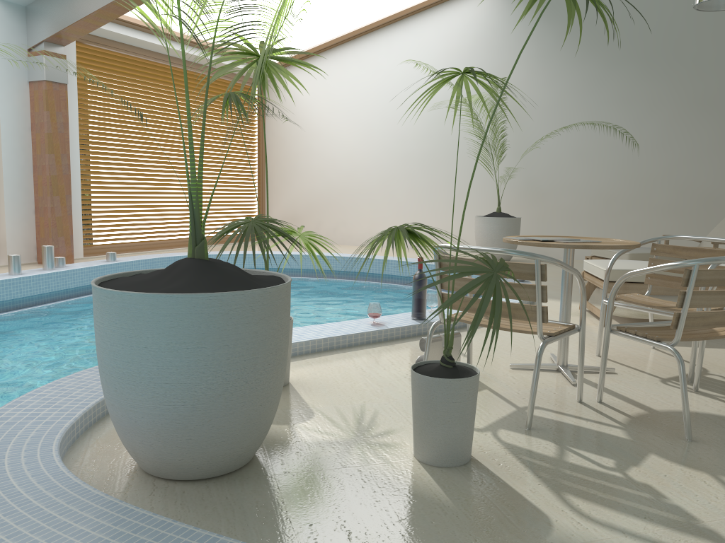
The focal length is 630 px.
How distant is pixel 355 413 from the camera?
2.72m

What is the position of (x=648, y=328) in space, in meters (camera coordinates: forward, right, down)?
(2.88, 1.31, 0.26)

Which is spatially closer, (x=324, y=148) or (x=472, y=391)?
(x=472, y=391)

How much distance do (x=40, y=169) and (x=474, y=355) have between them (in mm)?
6205

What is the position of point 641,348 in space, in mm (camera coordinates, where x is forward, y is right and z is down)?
(4004, 1781, 490)

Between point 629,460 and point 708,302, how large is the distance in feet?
2.50

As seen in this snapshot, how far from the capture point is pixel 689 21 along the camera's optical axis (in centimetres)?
853

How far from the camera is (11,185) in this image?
7421 millimetres

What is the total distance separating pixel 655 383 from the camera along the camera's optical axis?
324 centimetres

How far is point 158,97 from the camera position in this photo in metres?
9.99

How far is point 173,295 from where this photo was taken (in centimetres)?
184

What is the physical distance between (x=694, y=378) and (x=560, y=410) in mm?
836

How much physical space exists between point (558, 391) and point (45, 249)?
5565mm

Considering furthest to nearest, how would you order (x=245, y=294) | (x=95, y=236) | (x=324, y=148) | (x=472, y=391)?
(x=324, y=148) → (x=95, y=236) → (x=472, y=391) → (x=245, y=294)

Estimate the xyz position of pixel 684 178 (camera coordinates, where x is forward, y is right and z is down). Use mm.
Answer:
(8754, 4487, -1298)

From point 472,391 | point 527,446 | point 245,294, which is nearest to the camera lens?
point 245,294

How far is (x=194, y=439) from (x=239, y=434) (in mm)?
146

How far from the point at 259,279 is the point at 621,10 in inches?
340

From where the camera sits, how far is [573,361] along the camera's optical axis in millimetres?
3646

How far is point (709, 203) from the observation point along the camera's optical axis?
8.64 m

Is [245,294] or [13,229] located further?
[13,229]

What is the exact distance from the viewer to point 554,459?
2279 mm

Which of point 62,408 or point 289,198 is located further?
point 289,198
